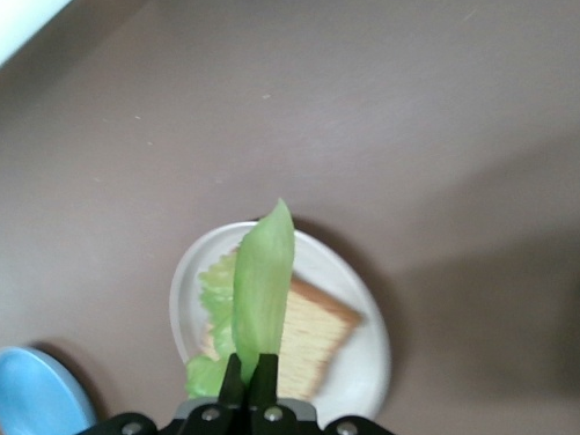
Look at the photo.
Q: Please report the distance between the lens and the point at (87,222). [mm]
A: 475
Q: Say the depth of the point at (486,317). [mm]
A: 311
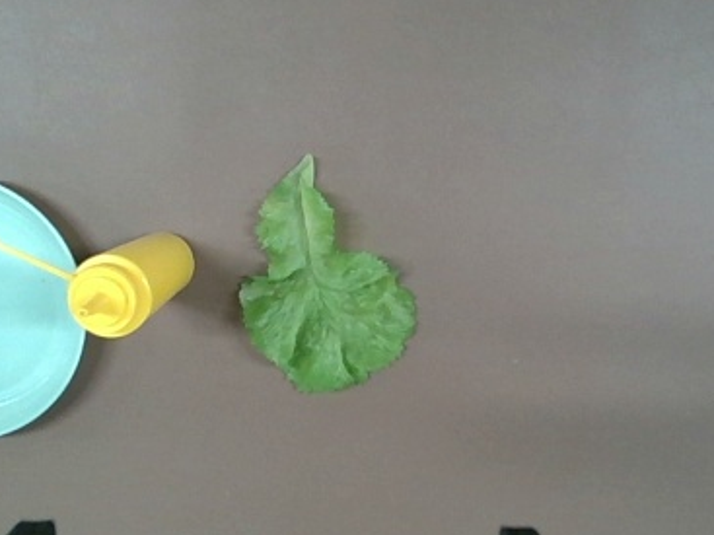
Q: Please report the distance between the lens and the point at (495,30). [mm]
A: 537
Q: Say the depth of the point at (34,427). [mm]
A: 571
